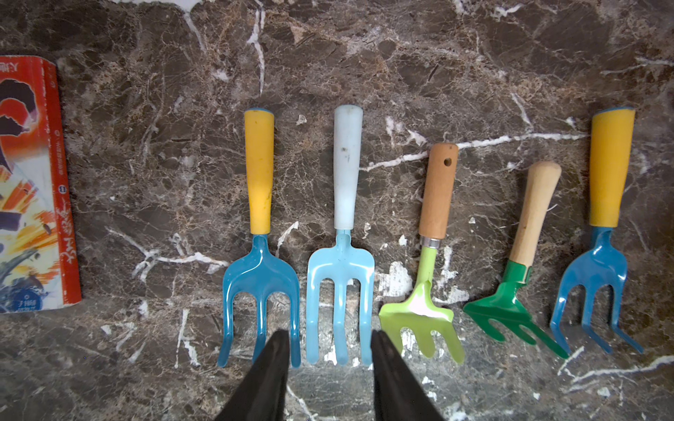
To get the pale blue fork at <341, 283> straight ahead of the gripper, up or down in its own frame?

down

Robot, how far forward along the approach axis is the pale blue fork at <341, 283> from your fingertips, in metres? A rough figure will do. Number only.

0.11

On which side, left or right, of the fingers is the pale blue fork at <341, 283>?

right

